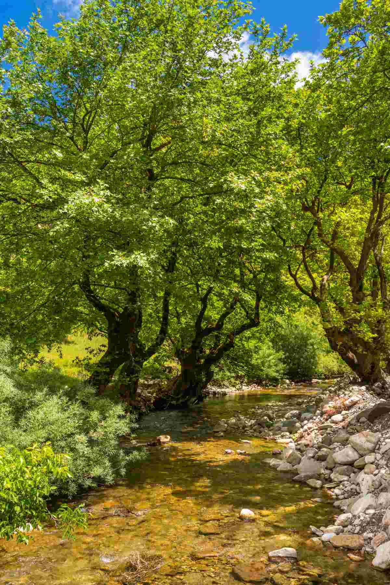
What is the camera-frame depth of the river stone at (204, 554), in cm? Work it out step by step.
Opposite edges: (190, 555), (219, 554)
Actual span across the line of sight ≈ 39.3 cm
Span in pixels = sqrt((219 - 190)^2 + (555 - 554)^2) = 29 px
Focal length ≈ 400 px
Distance = focal length * actual span / span in pixels = 400 * 39.3 / 29 = 542.1 cm
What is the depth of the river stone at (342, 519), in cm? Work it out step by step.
Opposite edges: (335, 520), (351, 520)
Actual span across the line of sight ≈ 24.2 cm
Span in pixels = 351 - 335 = 16 px
Distance = focal length * actual span / span in pixels = 400 * 24.2 / 16 = 605.0 cm
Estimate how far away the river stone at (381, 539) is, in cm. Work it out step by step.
Opposite edges: (371, 545), (389, 534)
Actual span across the line of sight ≈ 28.4 cm
Span in pixels = sqrt((389 - 371)^2 + (545 - 534)^2) = 21 px
Distance = focal length * actual span / span in pixels = 400 * 28.4 / 21 = 541.0 cm
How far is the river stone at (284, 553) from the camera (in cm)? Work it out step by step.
Opposite edges: (267, 553), (297, 553)
Actual span across the line of sight ≈ 38.4 cm
Span in pixels = 297 - 267 = 30 px
Distance = focal length * actual span / span in pixels = 400 * 38.4 / 30 = 512.0 cm
